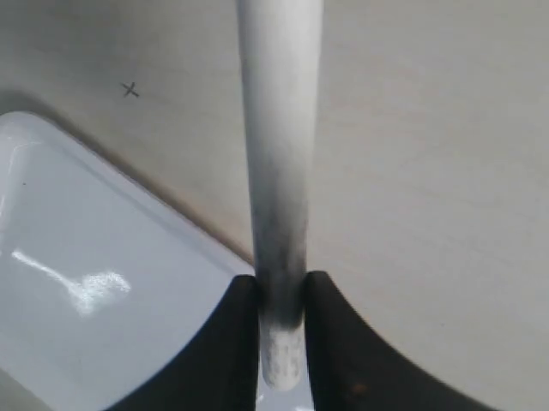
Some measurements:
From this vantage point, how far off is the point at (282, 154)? 3 in
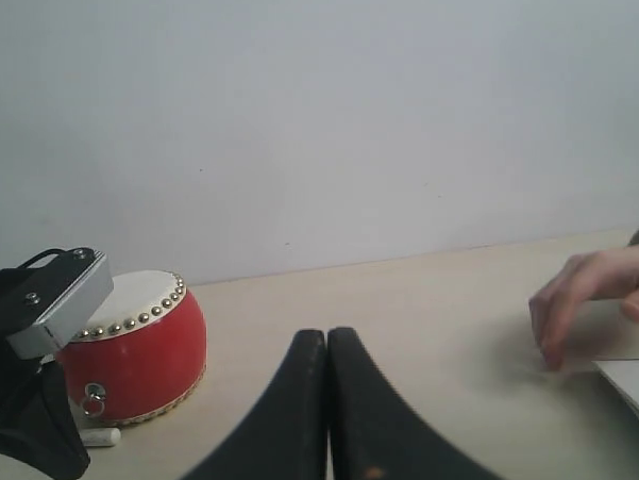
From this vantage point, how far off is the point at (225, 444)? 3 in
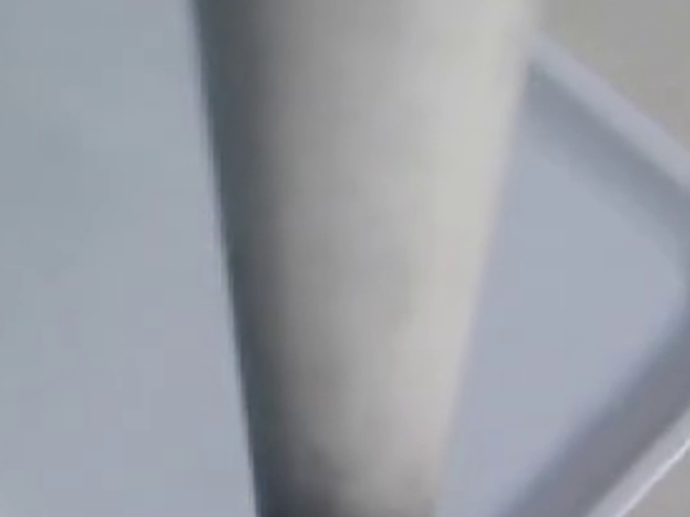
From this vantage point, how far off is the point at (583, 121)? 12 in
